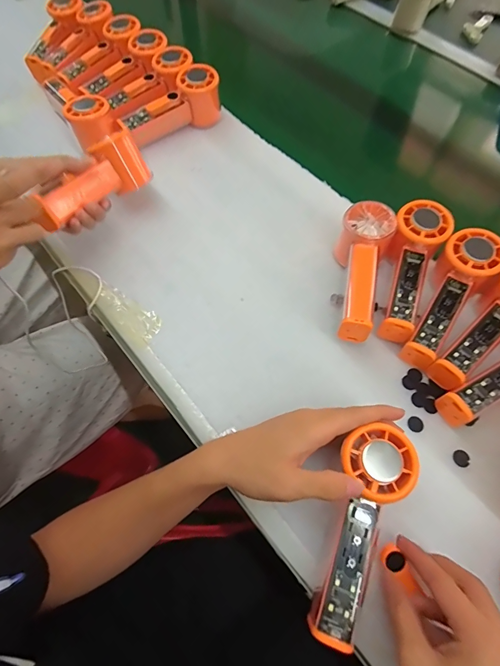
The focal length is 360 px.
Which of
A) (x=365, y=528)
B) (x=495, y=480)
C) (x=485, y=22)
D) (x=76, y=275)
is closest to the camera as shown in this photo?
(x=365, y=528)

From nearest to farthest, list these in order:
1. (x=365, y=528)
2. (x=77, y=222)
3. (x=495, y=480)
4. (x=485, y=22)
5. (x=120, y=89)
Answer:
(x=365, y=528) < (x=495, y=480) < (x=77, y=222) < (x=120, y=89) < (x=485, y=22)

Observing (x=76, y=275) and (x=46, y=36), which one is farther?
(x=46, y=36)

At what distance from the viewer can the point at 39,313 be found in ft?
2.11

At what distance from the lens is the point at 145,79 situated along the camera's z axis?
1.687ft

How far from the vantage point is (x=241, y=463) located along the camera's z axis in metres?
0.27

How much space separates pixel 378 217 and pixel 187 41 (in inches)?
49.66

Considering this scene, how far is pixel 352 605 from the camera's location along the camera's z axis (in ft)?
0.83

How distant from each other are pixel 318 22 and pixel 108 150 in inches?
28.02

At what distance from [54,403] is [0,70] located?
705mm

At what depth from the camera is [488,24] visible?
681mm

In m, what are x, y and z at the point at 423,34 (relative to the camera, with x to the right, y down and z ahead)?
(0.333, -0.575, 0.691)

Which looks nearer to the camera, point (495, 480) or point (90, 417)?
point (495, 480)

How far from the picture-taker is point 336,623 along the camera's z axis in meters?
0.25

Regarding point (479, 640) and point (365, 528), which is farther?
point (365, 528)

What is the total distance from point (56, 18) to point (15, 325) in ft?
1.63

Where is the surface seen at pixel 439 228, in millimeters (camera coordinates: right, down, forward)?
(201, -111, 380)

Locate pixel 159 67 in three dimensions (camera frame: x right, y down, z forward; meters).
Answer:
(-0.128, -0.378, 0.512)

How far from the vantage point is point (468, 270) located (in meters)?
0.36

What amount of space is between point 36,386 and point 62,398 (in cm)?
4.5

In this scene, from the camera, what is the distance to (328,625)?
0.822ft

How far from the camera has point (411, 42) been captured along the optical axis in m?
0.70

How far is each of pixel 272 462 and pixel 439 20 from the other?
92.4cm
